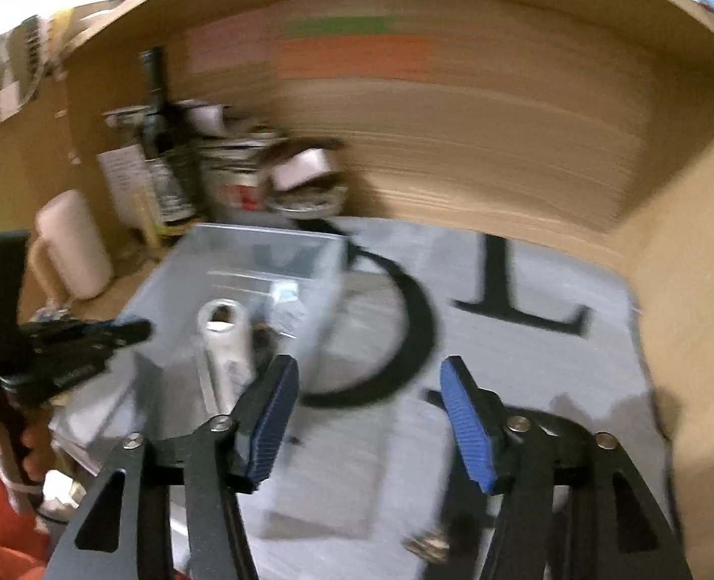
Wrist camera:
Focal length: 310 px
Operator: Which would the camera see as farther away: point 518,352 or point 347,287?
Robot: Point 347,287 is more distant.
Operator: Tell me the distance between point 260,506 and point 489,54.
Robot: Best guess: 19.9 inches.
Operator: Estimate the camera's range to point 299,85.
Robot: Point 299,85 sits about 14.6 inches away.
Operator: How long would a straight line from point 299,85 to point 518,352 be?
Robot: Estimated: 17.3 inches.
Operator: Tell me the distance from the camera to point 489,54.
Robot: The depth is 10.8 inches.
Operator: Which of the two, point 606,280 or point 260,506, is further from the camera?
Robot: The farther one is point 606,280.
Operator: i need the depth for point 126,302
Robot: It's about 13.3 inches away.
